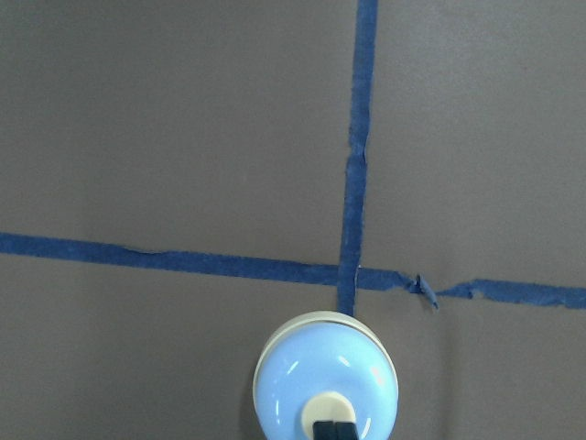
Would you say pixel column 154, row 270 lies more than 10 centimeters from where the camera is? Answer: yes
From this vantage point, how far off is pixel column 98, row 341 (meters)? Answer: Roughly 0.206 meters.
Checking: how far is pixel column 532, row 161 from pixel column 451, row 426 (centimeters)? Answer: They're about 13.2 centimeters apart.
